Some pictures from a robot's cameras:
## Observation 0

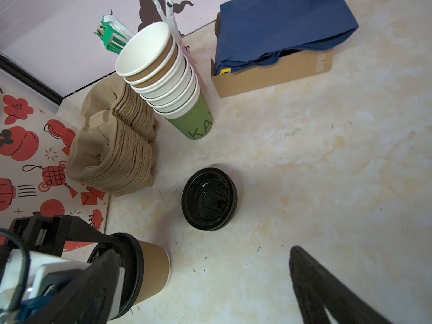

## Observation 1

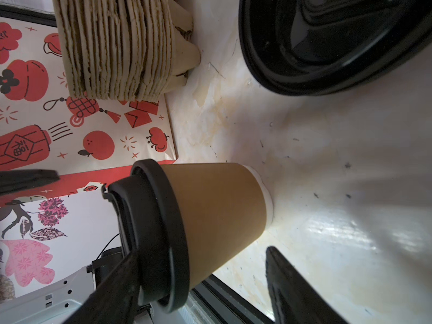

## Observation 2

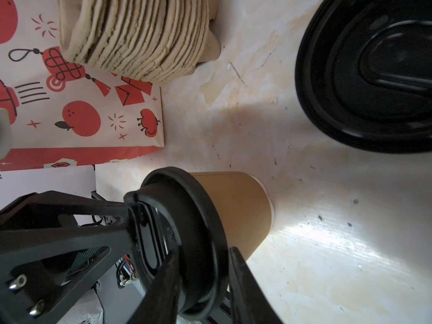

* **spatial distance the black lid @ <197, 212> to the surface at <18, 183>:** 0.71m
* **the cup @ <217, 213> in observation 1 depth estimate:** 0.11m
